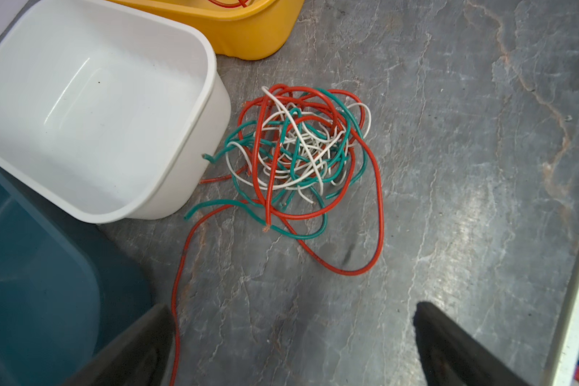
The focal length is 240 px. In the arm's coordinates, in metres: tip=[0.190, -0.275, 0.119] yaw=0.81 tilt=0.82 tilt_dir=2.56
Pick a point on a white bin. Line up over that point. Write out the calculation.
White bin: at (210, 65)
Spot straight below the gripper: (311, 295)
Gap right in the picture ≈ -0.064 m
Gap up in the picture ≈ 0.157 m
Picture right, in the arm's axes = (cos(yaw), sin(yaw)) = (cos(0.81), sin(0.81)) = (0.689, 0.724)
Picture up, in the arm's axes = (-sin(yaw), cos(yaw)) = (-0.724, 0.689)
Move = gap right · picture right + gap up · picture up = -0.064 · (0.689, 0.724) + 0.157 · (-0.724, 0.689) = (-0.158, 0.062) m
New position = tip + move = (0.190, -0.275) + (-0.158, 0.062) = (0.032, -0.213) m
Distance to move = √((-0.158)² + 0.062²) = 0.170 m
Lined up before the move (within 0.02 m)? 0.170 ≥ 0.02, so no
